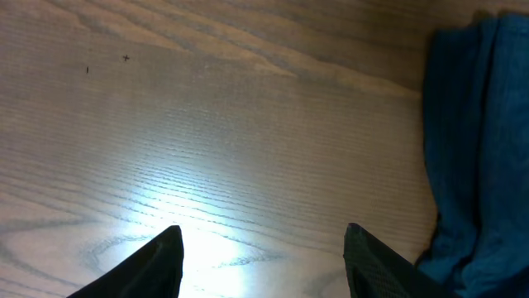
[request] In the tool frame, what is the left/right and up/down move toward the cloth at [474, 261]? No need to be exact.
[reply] Right by 21 cm, then down by 14 cm.
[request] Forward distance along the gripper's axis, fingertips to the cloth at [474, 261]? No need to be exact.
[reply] 12 cm.
